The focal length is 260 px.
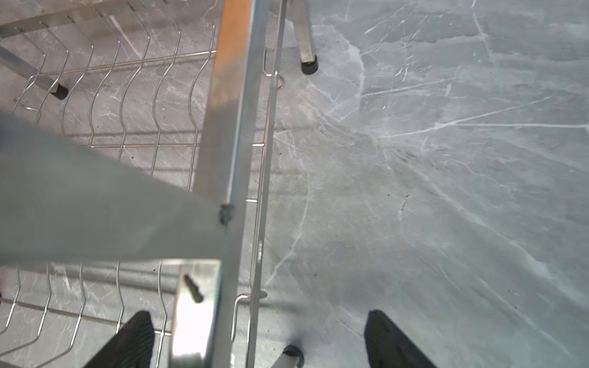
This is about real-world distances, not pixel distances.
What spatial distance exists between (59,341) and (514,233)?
37.6 centimetres

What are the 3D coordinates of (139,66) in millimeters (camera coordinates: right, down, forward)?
(-185, -131, 290)

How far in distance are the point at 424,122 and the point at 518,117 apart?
0.062 meters

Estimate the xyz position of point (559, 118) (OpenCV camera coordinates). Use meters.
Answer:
(0.186, -0.044, 0.210)

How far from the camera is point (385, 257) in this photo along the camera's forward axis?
0.664 feet

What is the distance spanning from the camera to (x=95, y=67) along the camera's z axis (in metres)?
0.294

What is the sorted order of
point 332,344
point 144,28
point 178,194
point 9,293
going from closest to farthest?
1. point 178,194
2. point 332,344
3. point 9,293
4. point 144,28

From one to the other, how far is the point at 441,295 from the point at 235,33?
196mm

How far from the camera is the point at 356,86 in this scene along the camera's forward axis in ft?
0.788

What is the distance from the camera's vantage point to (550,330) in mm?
180

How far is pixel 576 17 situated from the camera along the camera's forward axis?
227mm

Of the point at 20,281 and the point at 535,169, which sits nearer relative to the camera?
the point at 535,169

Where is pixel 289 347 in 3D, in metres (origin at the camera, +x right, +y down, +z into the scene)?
(-0.005, 0.110, 0.195)

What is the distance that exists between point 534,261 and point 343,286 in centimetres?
12.0

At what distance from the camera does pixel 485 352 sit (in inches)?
7.15

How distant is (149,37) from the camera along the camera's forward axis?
298mm

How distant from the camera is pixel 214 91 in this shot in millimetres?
85

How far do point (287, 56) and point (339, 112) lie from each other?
7.9 centimetres

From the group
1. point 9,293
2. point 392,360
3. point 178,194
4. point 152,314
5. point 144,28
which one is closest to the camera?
point 178,194

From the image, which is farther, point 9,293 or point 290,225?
point 9,293

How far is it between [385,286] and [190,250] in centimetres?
16.8

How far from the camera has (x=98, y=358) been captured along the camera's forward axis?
0.221 ft
